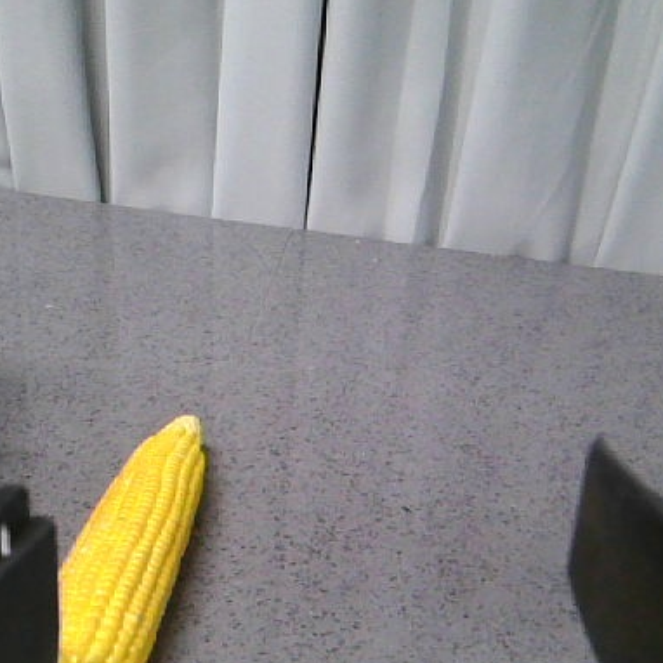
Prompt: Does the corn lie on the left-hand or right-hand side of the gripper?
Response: left

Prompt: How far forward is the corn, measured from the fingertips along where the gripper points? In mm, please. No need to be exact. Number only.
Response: 208

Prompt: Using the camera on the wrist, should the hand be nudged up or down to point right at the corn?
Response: down

